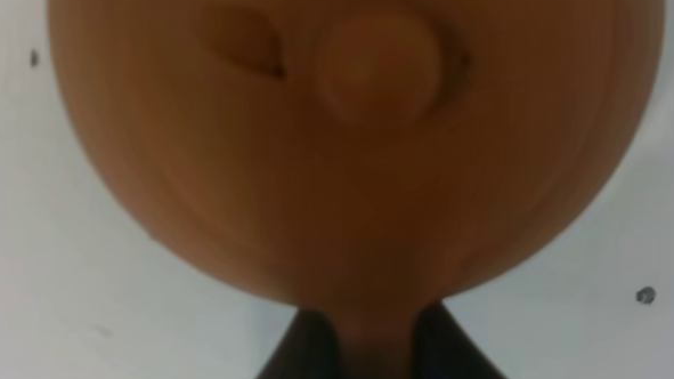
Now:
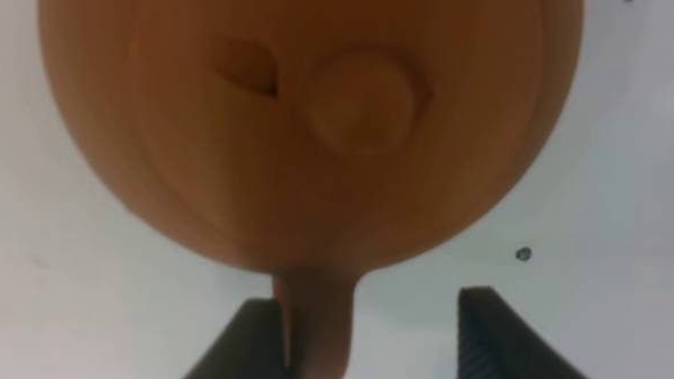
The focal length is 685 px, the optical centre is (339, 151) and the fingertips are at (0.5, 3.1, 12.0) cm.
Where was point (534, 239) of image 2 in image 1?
[658, 278]
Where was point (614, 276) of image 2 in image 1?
out of view
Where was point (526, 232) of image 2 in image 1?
[646, 270]
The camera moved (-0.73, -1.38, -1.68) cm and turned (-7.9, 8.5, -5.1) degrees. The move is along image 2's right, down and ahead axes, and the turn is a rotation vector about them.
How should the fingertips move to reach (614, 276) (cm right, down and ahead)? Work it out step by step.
In image 1: out of view, so can't triangulate
Depth ≈ 20.7 cm
Right of the camera = (x - centre x) · depth / focal length = (614 - 339) · 20.7 / 685 = 8.3 cm
Down from the camera = (y - centre y) · depth / focal length = (276 - 151) · 20.7 / 685 = 3.8 cm
Offset = (right, down, depth) - fingertips = (8.3, 3.8, 20.7) - (0.5, 3.1, 12.0) = (7.8, 0.7, 8.7) cm
Between the fingers? no
